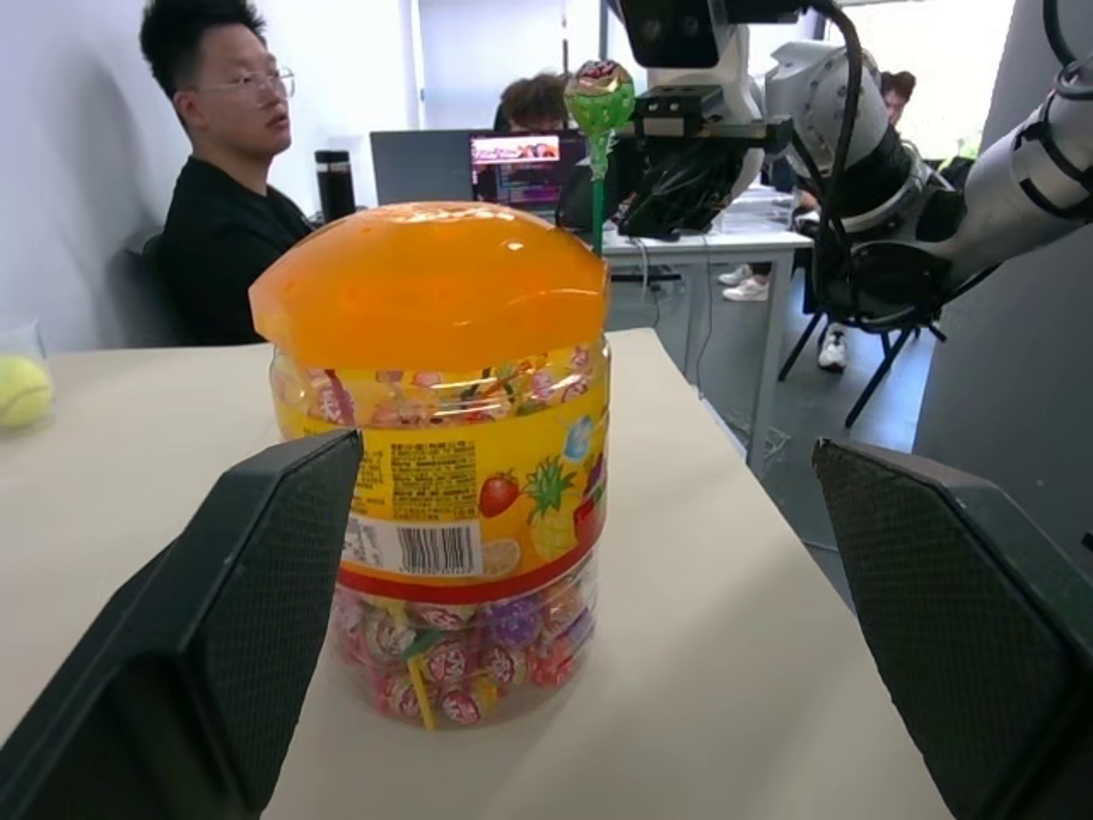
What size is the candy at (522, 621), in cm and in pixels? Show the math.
Actual size ≈ 1.9 cm
Endpoints: (490, 626), (541, 619)
Size in the image = √((541 − 490)² + (626 − 619)²) = 51 px
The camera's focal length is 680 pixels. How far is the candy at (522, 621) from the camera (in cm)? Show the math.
Depth = focal length × actual size / size in the image = 680 × 1.9 / 51 = 25.3 cm
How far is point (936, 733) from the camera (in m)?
0.071
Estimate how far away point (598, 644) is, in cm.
29.6
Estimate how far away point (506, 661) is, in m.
0.243
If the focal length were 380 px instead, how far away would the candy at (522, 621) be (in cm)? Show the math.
Depth = focal length × actual size / size in the image = 380 × 1.9 / 51 = 14.2 cm
